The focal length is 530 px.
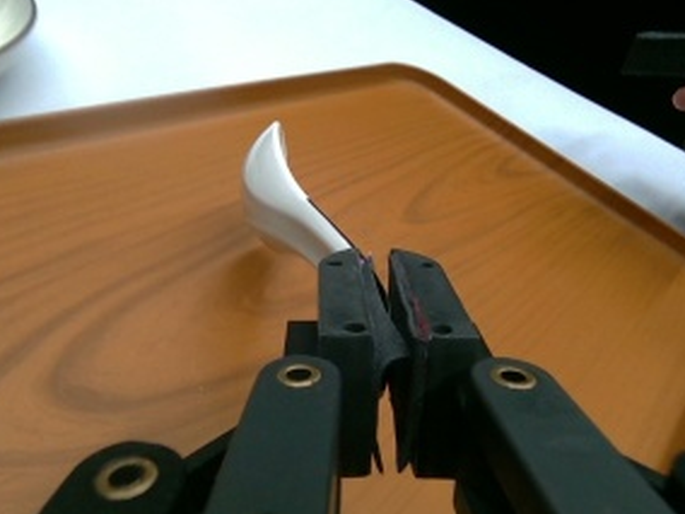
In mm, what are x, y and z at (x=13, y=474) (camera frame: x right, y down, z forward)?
(-83, 55, 126)

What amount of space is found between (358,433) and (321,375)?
0.013 meters

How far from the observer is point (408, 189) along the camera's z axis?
28.5 cm

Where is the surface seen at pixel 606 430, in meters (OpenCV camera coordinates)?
(0.101, 0.067, 0.201)

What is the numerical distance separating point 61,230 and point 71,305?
0.120ft

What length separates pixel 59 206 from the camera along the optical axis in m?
0.197

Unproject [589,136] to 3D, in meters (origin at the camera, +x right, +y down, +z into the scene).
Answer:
(0.204, -0.100, 0.441)

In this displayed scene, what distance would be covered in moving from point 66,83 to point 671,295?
0.339 metres

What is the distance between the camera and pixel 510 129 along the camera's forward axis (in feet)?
1.199

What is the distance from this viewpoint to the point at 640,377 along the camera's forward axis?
23.1 centimetres

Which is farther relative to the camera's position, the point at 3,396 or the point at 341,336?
the point at 3,396

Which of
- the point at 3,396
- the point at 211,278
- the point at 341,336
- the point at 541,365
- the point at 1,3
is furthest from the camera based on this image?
the point at 1,3

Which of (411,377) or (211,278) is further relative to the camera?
(211,278)

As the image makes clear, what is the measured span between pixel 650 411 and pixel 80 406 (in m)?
0.214

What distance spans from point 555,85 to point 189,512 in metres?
0.548

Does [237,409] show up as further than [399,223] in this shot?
No

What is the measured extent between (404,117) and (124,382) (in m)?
0.256

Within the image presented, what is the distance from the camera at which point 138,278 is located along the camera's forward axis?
18.4 centimetres

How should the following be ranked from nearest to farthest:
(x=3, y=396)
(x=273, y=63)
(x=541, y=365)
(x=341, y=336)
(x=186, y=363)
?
1. (x=341, y=336)
2. (x=3, y=396)
3. (x=186, y=363)
4. (x=541, y=365)
5. (x=273, y=63)

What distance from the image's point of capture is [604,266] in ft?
0.949

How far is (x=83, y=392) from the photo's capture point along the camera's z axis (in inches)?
5.81

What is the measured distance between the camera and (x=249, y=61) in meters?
0.349

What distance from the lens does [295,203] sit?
0.147 m
